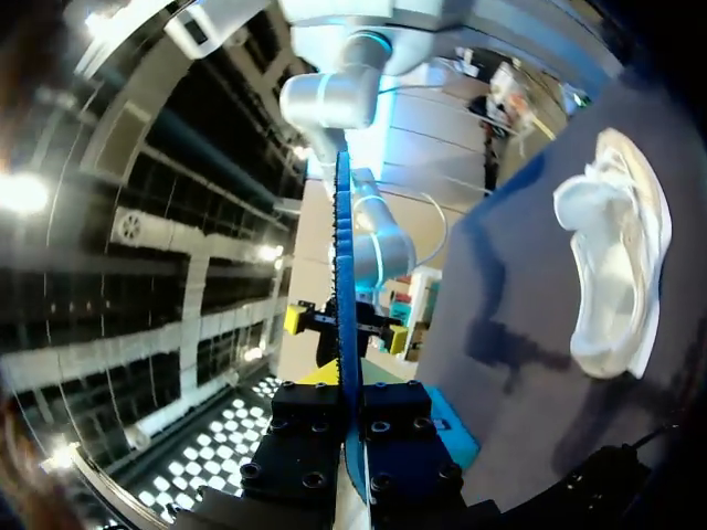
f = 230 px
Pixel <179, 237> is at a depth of 156.6 inches.
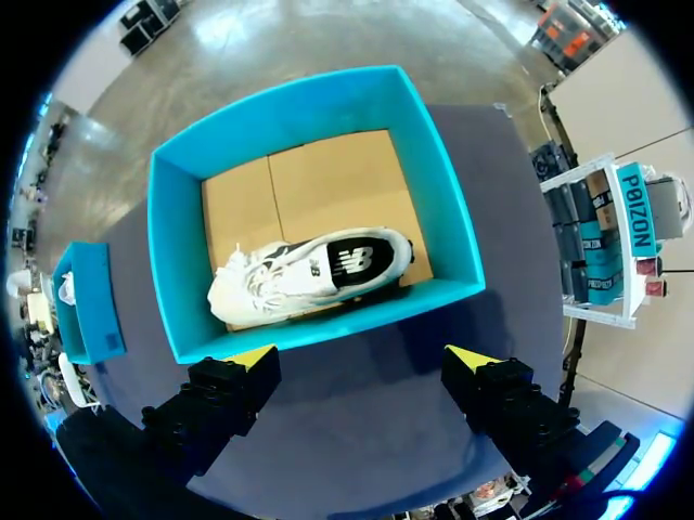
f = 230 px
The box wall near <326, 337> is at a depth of 8.0 inches.
